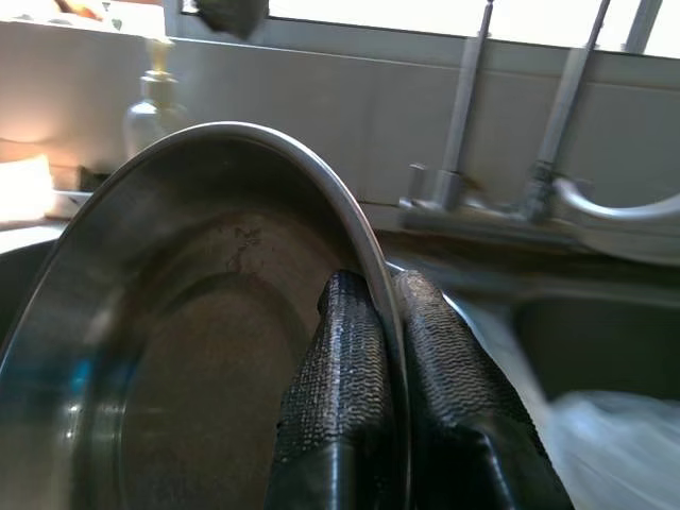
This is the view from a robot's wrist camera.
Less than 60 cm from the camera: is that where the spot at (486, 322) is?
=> Yes
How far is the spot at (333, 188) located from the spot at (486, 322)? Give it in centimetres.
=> 29.9 cm
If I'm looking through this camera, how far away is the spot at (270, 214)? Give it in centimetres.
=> 14.7 cm
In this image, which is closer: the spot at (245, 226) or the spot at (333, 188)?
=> The spot at (333, 188)
